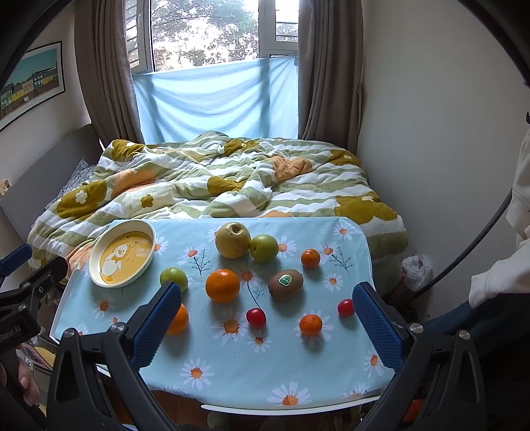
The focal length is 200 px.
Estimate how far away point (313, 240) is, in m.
0.43
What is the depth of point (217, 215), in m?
0.67
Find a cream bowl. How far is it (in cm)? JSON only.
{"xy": [126, 255], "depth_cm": 39.7}
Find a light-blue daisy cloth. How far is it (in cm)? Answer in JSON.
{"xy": [223, 362], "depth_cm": 25.8}
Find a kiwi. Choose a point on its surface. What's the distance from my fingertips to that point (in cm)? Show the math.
Where the fingertips would meet: pixel (267, 282), depth ≈ 12.9 cm
Kiwi: pixel (284, 284), depth ≈ 32.2 cm
Ahead = object depth - fingertip depth = 32.2 - 12.9 = 19.3 cm
Right of the fingertips ≈ 3.0 cm
Down from the fingertips ≈ 5.8 cm
Distance = √(ahead² + right² + down²) = √(19.3² + 3.0² + 5.8²) = 20.4 cm
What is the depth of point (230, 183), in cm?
85.7
